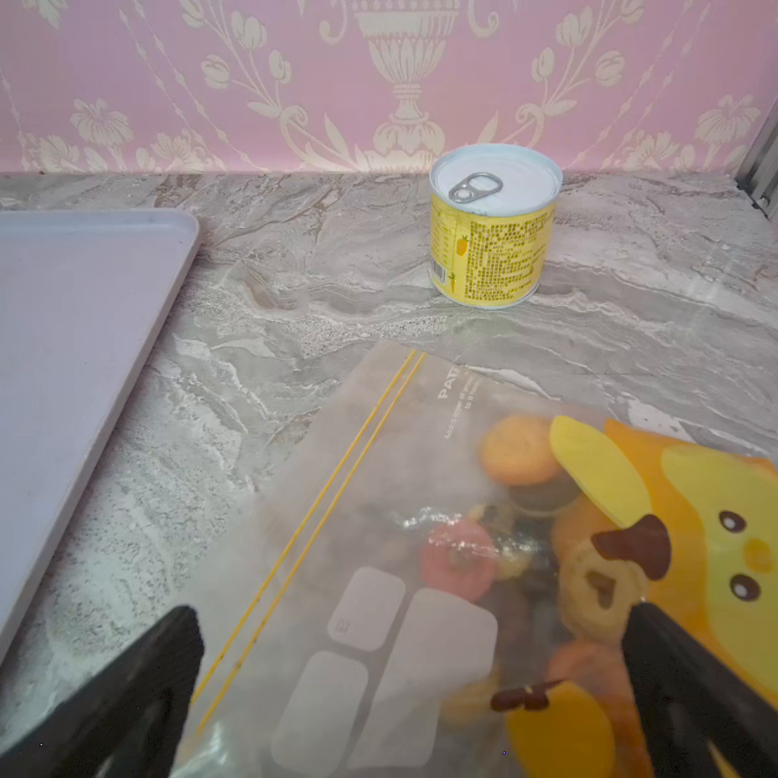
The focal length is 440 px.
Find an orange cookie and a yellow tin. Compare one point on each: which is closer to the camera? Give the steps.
Orange cookie: at (516, 455), depth ~ 19.0 cm
Yellow tin: at (494, 182), depth ~ 24.5 cm
Comparison: 19.0 < 24.5
Closer to the camera: orange cookie
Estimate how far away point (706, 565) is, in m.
0.138
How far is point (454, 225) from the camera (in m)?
0.242
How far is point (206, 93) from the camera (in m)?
0.373
